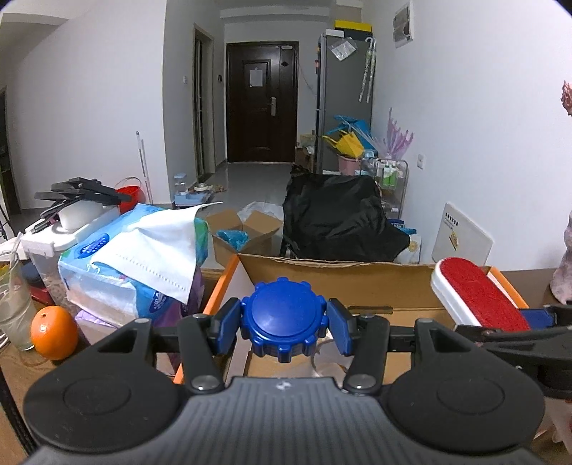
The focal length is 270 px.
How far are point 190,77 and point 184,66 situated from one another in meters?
0.230

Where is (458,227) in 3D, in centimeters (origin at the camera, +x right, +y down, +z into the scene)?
(80.6, -5.2, 105.6)

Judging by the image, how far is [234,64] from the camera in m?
3.586

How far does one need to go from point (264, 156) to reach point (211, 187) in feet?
5.696

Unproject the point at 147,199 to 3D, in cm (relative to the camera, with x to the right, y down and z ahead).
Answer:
(-136.6, -38.4, 238.8)

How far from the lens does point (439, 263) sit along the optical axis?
0.731ft

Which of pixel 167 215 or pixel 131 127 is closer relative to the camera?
pixel 167 215

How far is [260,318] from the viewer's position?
0.436 ft

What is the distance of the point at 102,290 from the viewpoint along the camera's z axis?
0.170 metres

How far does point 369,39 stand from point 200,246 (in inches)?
112.01

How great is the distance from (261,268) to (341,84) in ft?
8.531

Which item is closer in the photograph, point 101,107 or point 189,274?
point 189,274

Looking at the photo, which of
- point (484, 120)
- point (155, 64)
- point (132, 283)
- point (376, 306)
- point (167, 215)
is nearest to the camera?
point (132, 283)

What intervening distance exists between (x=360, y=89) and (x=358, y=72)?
0.189 meters

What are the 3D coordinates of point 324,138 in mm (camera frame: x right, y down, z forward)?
(387, -987, 2514)

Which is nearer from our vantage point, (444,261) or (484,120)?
(444,261)

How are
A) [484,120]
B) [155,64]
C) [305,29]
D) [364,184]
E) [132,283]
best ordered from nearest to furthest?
[132,283] → [484,120] → [364,184] → [155,64] → [305,29]

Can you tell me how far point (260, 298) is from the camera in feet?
0.467

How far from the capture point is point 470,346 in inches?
2.68

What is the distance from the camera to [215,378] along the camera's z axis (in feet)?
0.203

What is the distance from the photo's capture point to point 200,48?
2797mm

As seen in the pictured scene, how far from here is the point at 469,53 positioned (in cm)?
78.1

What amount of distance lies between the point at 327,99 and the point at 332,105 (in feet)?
0.259
